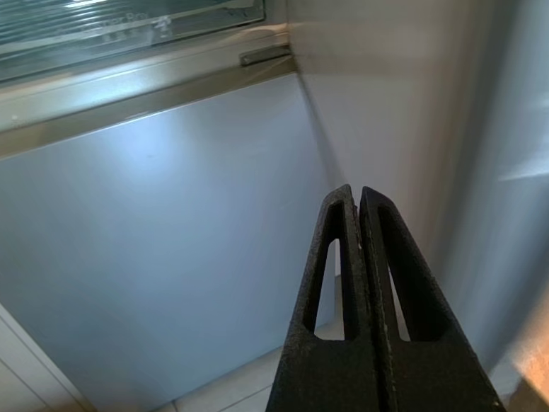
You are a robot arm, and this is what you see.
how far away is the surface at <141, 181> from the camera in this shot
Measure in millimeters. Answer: 729 mm from the camera.
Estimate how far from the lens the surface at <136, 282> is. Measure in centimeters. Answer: Roughly 85.2 cm from the viewpoint.
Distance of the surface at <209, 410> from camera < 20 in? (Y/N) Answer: N
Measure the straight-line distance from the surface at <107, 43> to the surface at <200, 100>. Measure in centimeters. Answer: About 14.9 cm, straight-line.
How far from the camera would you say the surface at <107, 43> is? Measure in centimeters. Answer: 67.7 cm or so.
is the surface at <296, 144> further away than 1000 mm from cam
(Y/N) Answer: N
